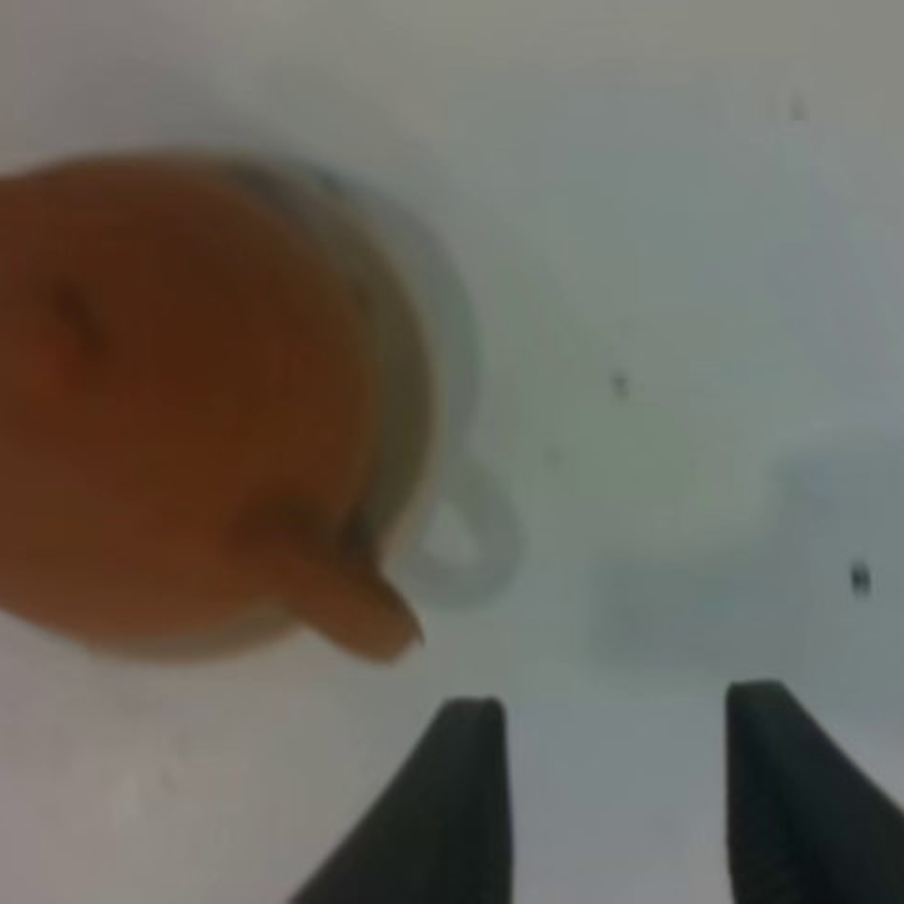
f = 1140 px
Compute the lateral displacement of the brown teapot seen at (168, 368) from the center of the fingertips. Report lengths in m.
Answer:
Looks like 0.069 meters to the left.
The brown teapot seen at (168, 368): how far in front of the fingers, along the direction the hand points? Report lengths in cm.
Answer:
Still 9.0 centimeters.
